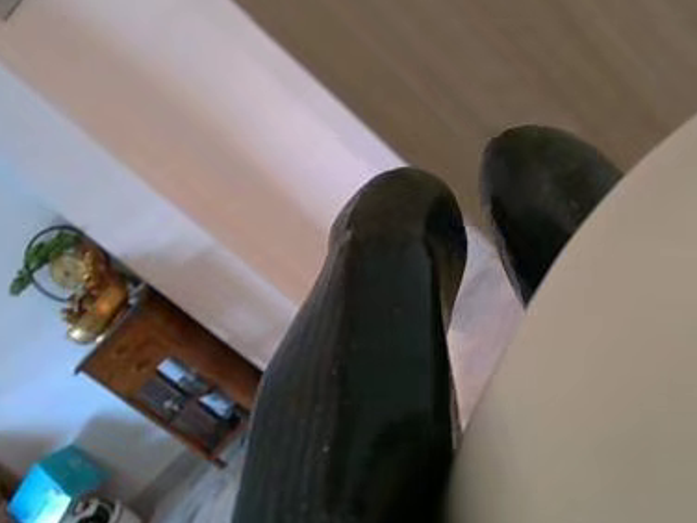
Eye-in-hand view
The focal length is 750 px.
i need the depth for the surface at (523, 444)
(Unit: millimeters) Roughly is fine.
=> 89 millimeters
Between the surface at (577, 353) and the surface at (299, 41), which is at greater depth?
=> The surface at (299, 41)
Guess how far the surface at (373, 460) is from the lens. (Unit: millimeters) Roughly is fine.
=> 101 millimeters
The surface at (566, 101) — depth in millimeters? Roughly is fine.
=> 647 millimeters
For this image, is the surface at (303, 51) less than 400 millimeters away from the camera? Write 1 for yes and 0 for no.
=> 0
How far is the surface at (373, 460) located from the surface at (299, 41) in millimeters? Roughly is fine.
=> 600 millimeters
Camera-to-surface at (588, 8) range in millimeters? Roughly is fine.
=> 601 millimeters
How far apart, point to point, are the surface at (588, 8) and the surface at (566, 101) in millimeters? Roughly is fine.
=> 83 millimeters
